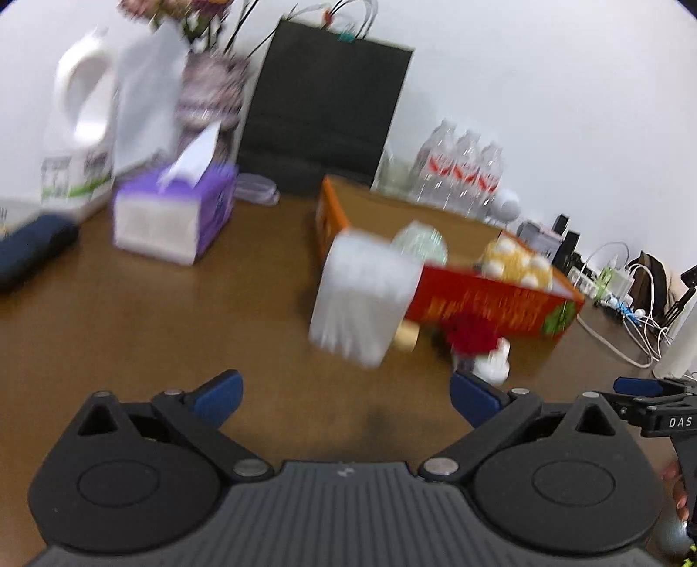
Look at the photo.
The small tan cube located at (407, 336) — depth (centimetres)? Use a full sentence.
The camera sees the small tan cube located at (407, 336) at a depth of 27.0 cm.
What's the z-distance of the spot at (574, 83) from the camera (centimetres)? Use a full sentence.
The spot at (574, 83) sits 53.8 cm from the camera.
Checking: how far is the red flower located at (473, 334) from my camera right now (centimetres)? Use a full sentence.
The range from the camera to the red flower located at (473, 334) is 26.0 cm.
